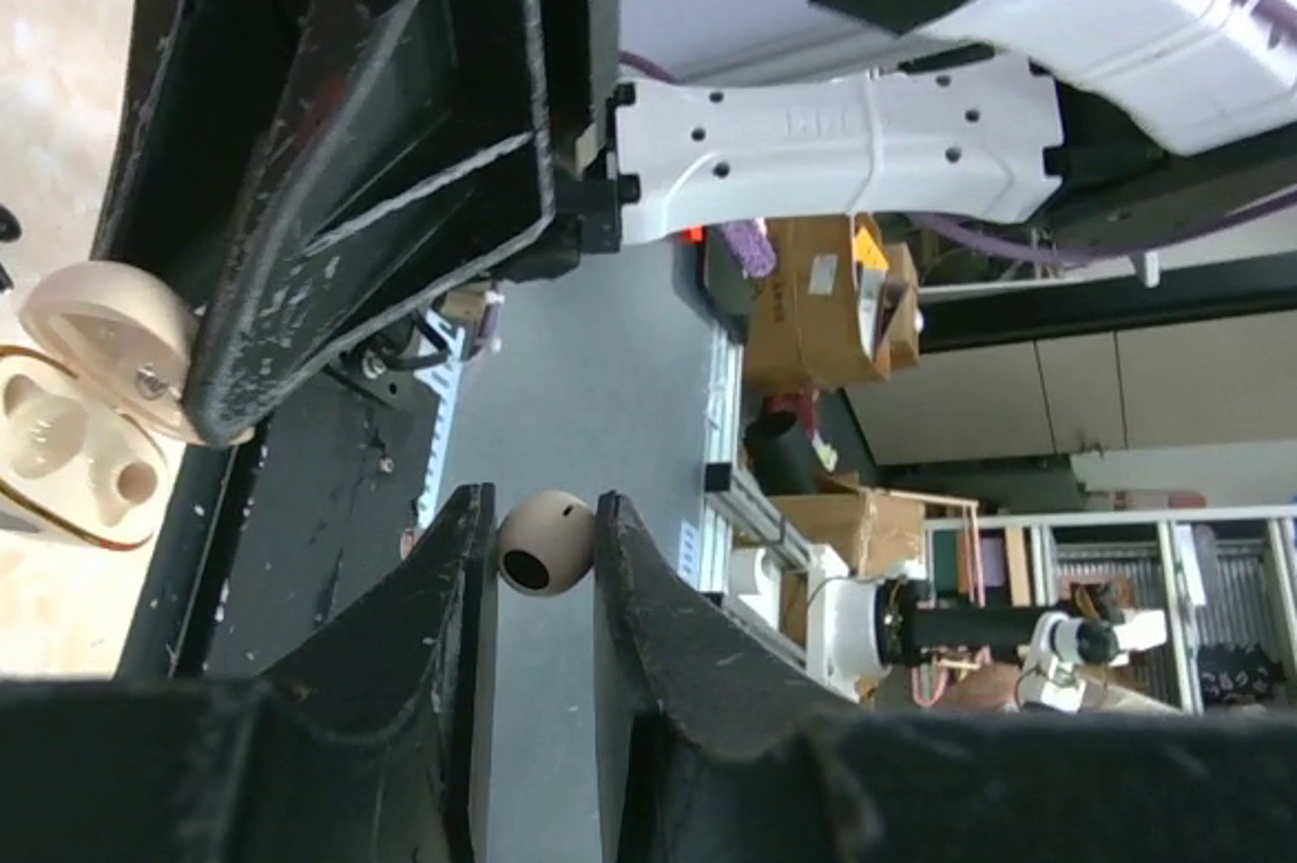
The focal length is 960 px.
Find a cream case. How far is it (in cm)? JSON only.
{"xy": [5, 428], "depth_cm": 14.3}
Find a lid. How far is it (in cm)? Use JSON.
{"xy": [111, 321], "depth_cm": 14.7}
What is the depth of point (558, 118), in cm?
19.0
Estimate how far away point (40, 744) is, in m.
0.03
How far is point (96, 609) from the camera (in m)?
0.36
